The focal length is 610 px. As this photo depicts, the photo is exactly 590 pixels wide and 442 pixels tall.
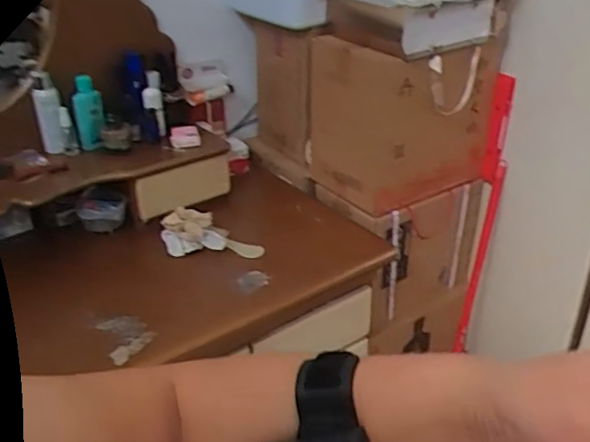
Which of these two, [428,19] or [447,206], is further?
[447,206]

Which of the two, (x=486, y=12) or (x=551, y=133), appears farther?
(x=551, y=133)

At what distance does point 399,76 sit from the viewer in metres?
1.110

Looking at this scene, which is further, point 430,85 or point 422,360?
point 430,85

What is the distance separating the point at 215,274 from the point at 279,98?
1.699 ft

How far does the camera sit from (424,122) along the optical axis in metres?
1.182

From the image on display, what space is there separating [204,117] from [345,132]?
323 millimetres

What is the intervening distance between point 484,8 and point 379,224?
459 millimetres

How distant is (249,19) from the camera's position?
125.2 cm

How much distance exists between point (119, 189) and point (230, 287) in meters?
0.324

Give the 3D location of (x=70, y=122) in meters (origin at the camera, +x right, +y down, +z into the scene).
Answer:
(-0.435, -0.191, 1.185)

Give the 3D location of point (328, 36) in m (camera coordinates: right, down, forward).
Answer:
(0.064, -0.358, 1.187)

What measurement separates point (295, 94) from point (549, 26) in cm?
54.4

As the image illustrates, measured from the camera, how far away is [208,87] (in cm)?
141.3

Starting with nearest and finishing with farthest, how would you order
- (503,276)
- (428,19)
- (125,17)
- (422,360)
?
(422,360)
(428,19)
(125,17)
(503,276)

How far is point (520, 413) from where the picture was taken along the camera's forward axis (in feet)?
0.959

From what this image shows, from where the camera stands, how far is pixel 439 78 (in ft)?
3.624

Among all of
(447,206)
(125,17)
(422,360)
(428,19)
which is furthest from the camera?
(447,206)

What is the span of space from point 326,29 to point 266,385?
3.052 ft

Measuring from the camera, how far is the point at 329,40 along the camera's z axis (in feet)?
3.914

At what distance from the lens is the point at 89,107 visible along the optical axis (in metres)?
1.192

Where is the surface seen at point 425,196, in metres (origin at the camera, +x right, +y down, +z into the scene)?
(0.277, -0.052, 1.306)

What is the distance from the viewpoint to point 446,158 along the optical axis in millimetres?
1289
